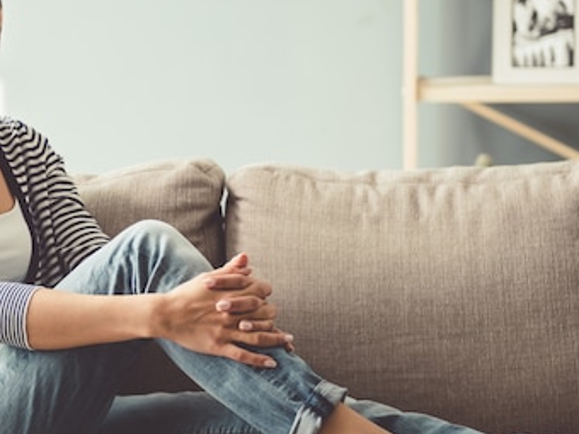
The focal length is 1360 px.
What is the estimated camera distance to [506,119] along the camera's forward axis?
11.0ft

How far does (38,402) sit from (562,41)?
1.98m

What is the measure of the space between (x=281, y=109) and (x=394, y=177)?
1519 mm

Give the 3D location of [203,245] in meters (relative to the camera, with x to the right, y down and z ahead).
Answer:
(-0.13, 0.04, 2.01)

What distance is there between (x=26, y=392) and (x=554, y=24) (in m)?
2.00

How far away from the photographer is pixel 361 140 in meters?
3.57

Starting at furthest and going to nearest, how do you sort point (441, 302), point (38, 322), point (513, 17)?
point (513, 17) > point (441, 302) > point (38, 322)

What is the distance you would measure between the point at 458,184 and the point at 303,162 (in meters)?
1.54

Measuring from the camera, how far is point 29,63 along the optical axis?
3.53 metres

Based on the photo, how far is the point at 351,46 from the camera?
11.6ft

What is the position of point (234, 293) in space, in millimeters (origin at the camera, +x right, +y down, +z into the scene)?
(-68, 94, 1658)

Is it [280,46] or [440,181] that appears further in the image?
[280,46]

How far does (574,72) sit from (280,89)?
2.50ft

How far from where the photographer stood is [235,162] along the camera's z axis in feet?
11.7

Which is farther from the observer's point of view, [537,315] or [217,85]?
[217,85]

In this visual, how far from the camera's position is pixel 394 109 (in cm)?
356

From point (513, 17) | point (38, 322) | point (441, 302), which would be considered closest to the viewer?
point (38, 322)

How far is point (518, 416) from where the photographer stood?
1915 millimetres

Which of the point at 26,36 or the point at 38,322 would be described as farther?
the point at 26,36

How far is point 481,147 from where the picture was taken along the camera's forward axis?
3.54 metres

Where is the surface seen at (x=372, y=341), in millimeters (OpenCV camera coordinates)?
(116, 174, 1912)

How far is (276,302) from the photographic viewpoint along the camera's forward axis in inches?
75.9

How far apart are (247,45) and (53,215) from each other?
1.63 m
